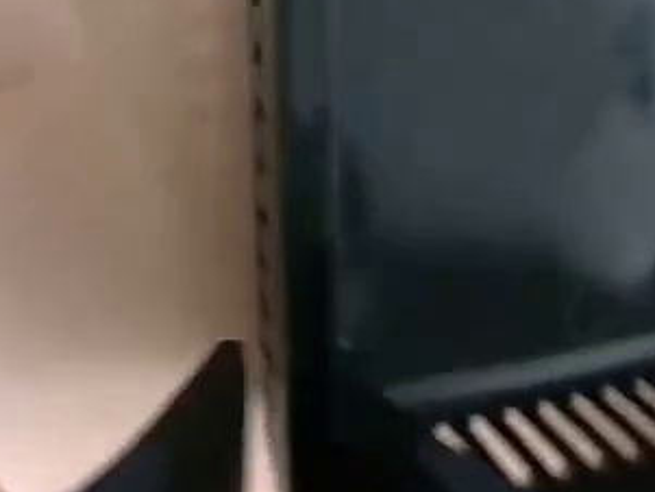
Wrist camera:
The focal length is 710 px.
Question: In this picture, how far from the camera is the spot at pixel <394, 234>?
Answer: 13.2 cm

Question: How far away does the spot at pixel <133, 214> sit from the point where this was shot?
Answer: 10.1 cm

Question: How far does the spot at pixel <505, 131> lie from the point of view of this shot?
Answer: 13.5 cm

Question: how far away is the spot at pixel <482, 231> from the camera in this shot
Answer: 14.0 cm

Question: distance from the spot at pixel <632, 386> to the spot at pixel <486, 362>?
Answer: 3.6 cm

